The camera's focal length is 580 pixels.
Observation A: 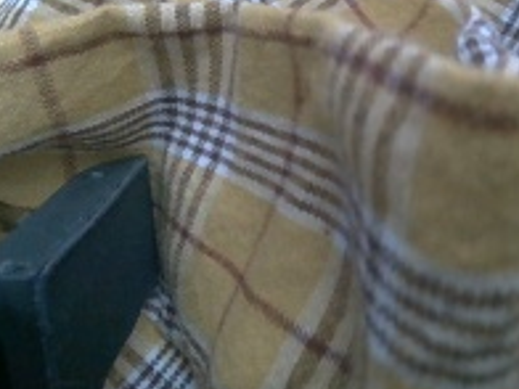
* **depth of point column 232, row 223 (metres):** 0.09
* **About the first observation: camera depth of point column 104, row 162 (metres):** 0.09
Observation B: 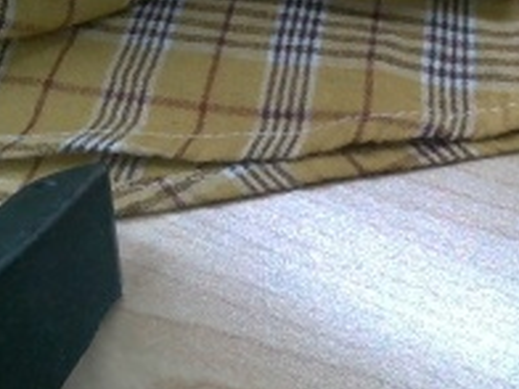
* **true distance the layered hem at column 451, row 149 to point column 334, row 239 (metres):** 0.03
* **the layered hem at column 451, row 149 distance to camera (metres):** 0.11
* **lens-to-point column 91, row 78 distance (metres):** 0.12
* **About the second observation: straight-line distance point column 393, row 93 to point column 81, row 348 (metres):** 0.07
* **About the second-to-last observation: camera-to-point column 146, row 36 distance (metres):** 0.09
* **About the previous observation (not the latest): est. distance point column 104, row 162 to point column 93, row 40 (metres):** 0.02
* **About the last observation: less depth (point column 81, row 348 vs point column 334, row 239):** point column 81, row 348
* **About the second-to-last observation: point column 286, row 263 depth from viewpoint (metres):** 0.08
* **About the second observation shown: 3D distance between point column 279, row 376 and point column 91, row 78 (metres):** 0.07
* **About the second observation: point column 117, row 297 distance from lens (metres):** 0.11
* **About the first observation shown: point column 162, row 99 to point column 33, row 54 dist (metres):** 0.02
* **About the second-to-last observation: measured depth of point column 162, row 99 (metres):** 0.09
